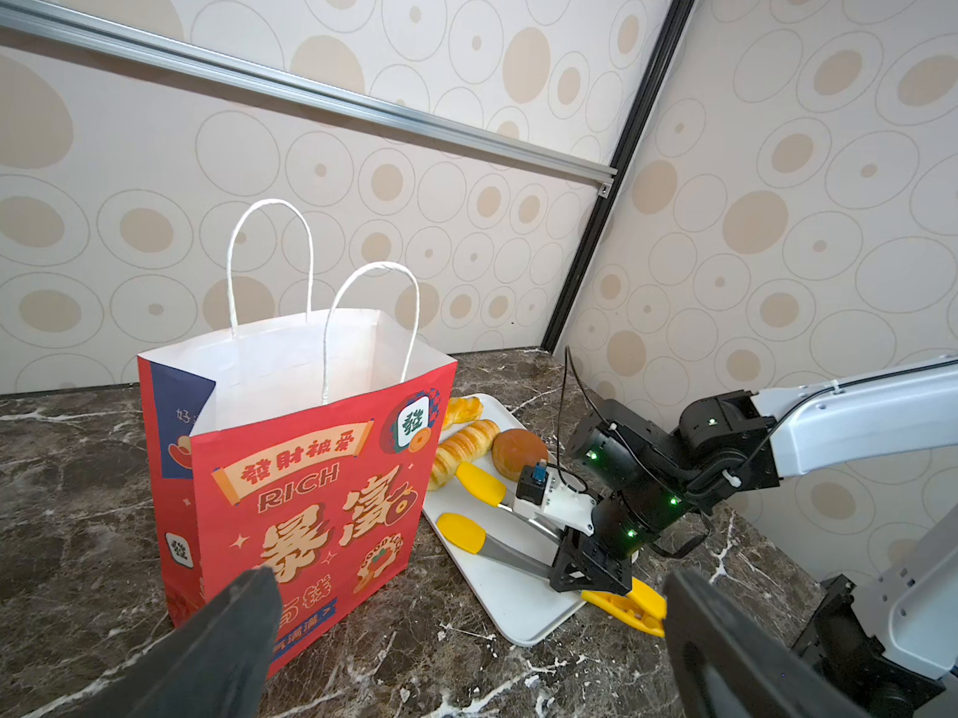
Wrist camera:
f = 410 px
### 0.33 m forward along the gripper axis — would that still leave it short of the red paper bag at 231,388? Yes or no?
No.

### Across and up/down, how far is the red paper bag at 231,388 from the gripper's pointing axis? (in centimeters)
Left: 20 cm and down: 8 cm.

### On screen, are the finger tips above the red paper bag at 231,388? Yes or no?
No.

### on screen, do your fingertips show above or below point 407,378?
Below.

